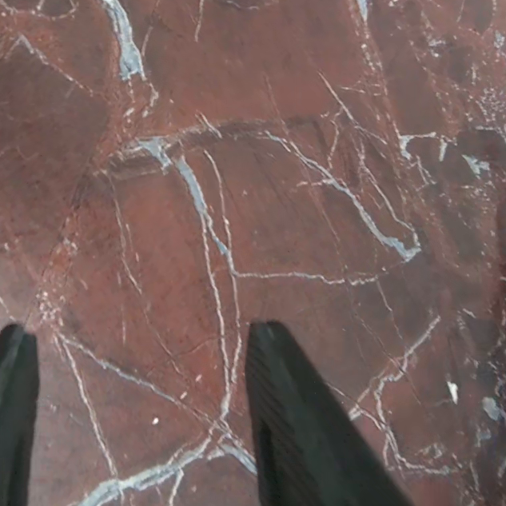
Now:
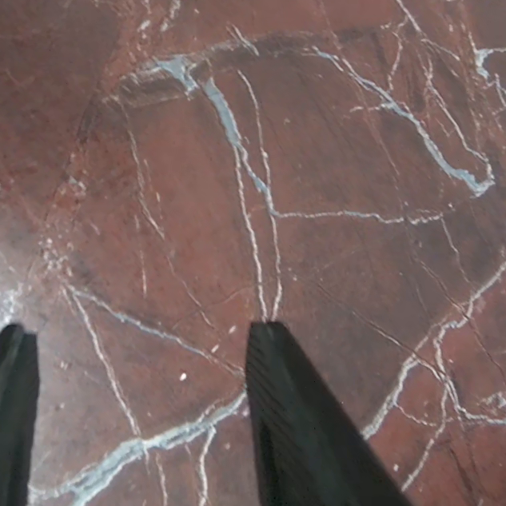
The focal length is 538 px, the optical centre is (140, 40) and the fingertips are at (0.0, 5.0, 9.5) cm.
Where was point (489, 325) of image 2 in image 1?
[422, 379]
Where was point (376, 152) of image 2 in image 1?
[320, 221]
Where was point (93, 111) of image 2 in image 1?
[85, 182]
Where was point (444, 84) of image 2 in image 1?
[374, 164]
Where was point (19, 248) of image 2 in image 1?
[19, 299]
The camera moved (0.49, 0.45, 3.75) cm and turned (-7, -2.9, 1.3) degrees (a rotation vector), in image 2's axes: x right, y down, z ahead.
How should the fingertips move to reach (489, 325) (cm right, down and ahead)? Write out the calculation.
In image 1: (422, 379)
Lens distortion: small
With the camera's turn undone = (422, 379) rotated by (7, 2.9, -1.3) degrees = (444, 295)
Shift in x = 444 - 489 = -45 px
Pixels from centre = 444 - 140 = 304 px
Depth = (focal length * move right - pixels from centre * move ahead) / shift = (538 * 0.49 - 304 * 3.75) / (-45) = (263.62 - 1140) / (-45) = -876.38 / (-45) = 19.5 cm
Right of the camera ≈ 12.7 cm
Down from the camera ≈ 9.7 cm
Offset = (right, down, depth) - fingertips = (12.7, 9.7, 19.5) - (0.0, 5.0, 9.5) = (12.7, 4.7, 10.0) cm
If I closed now, would that point be between the fingertips? no
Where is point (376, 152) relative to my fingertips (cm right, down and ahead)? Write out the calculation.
In image 1: (320, 221)
Lens distortion: small
With the camera's turn undone = (320, 221) rotated by (7, 2.9, -1.3) degrees = (348, 149)
Shift in x = 348 - 376 = -28 px
Pixels from centre = 348 - 140 = 208 px
Depth = (focal length * move right - pixels from centre * move ahead) / shift = (538 * 0.49 - 208 * 3.75) / (-28) = (263.62 - 780) / (-28) = -516.38 / (-28) = 18.4 cm
Right of the camera ≈ 8.1 cm
Down from the camera ≈ 3.6 cm
Offset = (right, down, depth) - fingertips = (8.1, 3.6, 18.4) - (0.0, 5.0, 9.5) = (8.1, -1.4, 8.9) cm
If I closed now, would that point be between the fingertips? no
